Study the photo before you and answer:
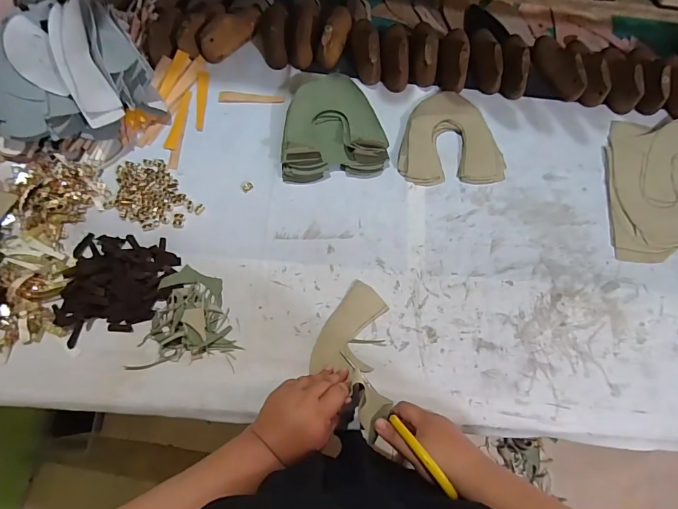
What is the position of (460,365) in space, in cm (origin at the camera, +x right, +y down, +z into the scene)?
(17.3, 15.7, 54.8)

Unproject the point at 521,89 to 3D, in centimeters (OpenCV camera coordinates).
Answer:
(31.7, -28.8, 67.2)

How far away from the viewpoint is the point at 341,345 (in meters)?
0.547

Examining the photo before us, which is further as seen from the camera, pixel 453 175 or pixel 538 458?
pixel 538 458

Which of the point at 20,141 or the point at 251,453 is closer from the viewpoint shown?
the point at 251,453

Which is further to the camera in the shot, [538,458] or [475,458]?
[538,458]

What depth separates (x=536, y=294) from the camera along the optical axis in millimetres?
586

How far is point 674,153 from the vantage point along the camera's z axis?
670mm

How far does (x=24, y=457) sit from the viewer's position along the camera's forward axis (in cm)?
112.4

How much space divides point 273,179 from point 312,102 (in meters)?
0.144

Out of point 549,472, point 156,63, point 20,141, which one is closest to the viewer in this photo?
point 20,141

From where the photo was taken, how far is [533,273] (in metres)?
0.594

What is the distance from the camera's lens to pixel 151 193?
0.608 metres

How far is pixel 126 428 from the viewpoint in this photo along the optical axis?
1.178 meters

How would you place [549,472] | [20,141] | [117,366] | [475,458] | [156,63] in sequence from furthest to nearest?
[549,472], [156,63], [20,141], [117,366], [475,458]

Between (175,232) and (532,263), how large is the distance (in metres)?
0.557

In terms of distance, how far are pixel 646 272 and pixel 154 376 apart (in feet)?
2.464

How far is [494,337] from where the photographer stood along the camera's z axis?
0.564 m

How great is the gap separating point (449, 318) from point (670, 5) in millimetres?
638

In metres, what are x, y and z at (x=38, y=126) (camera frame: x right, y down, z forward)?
(-0.458, -0.194, 0.587)

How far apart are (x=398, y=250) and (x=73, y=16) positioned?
1.924ft

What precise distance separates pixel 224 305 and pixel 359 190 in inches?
10.87

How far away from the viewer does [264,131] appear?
65.5cm
